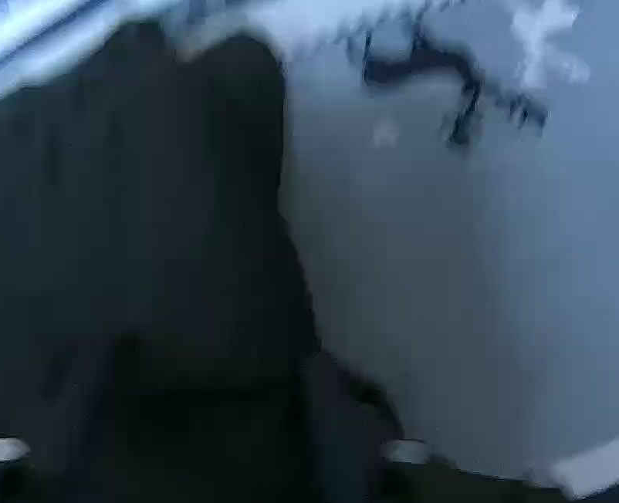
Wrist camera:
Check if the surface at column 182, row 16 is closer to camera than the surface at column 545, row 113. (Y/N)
N.

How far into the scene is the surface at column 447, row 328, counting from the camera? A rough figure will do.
~16 cm.

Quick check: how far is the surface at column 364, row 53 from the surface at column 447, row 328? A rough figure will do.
~15 cm.

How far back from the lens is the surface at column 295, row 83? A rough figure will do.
~24 cm.

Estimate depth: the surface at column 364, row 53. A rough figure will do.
~24 cm.

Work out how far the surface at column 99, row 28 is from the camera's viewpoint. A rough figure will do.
~39 cm.

